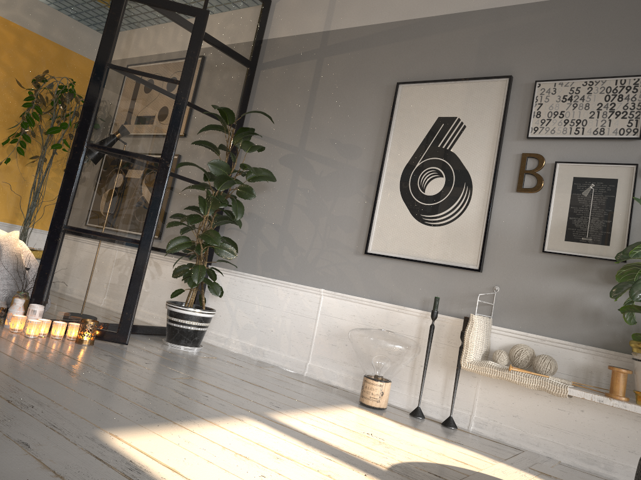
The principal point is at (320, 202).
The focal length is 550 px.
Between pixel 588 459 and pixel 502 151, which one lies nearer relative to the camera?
pixel 588 459

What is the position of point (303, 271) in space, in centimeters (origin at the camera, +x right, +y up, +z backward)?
(-13, -51, -404)

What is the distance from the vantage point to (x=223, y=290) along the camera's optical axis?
446 cm

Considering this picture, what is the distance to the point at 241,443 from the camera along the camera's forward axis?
81.2 inches

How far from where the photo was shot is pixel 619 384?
2529 millimetres

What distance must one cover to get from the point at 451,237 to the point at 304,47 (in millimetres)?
2115

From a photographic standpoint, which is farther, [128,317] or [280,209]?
[280,209]

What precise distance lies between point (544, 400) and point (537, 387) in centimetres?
31

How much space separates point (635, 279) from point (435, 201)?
1193 mm

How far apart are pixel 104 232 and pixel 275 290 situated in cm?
129

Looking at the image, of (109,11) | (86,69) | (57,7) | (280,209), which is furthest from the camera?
(86,69)

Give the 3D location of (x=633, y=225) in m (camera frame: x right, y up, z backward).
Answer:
(1.63, -0.12, -2.88)

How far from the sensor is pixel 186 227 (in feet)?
13.5

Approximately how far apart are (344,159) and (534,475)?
92.7 inches

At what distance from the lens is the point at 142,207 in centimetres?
363

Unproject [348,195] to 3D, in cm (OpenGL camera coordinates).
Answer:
(20, 5, -397)

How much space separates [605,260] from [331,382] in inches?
72.4

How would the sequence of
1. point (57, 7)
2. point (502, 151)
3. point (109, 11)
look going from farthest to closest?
point (57, 7), point (109, 11), point (502, 151)

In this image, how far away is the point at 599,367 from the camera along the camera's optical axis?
2.82 meters

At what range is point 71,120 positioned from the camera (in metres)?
5.84

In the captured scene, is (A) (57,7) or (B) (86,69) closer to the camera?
(A) (57,7)

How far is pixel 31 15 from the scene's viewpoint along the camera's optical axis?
19.3 ft

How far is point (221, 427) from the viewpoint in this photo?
2.21 m
